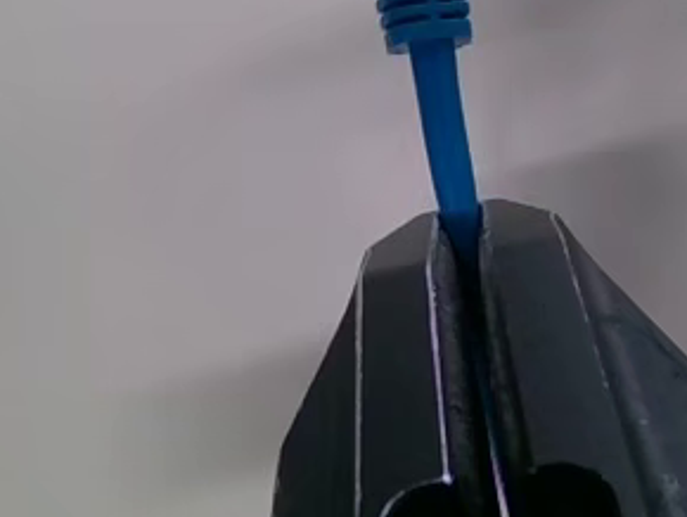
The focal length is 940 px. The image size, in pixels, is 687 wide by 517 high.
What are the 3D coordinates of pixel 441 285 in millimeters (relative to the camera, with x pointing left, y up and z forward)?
(-9, -2, 83)

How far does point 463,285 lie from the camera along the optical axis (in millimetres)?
90

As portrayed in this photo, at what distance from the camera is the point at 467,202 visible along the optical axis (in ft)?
0.314

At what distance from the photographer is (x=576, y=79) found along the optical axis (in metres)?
0.130

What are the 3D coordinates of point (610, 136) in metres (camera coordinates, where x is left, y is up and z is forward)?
(-0.037, 0.017, 0.128)

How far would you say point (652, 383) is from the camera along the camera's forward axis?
0.069m

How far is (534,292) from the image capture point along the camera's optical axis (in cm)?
7.7

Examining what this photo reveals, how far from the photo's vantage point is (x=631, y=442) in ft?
0.215

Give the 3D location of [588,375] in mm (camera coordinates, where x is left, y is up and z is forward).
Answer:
(-18, -9, 69)

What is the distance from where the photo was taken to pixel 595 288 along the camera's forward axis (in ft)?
0.252

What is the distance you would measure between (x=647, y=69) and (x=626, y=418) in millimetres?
77

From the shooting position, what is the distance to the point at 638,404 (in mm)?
68

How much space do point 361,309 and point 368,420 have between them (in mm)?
13

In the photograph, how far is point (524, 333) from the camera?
74 mm
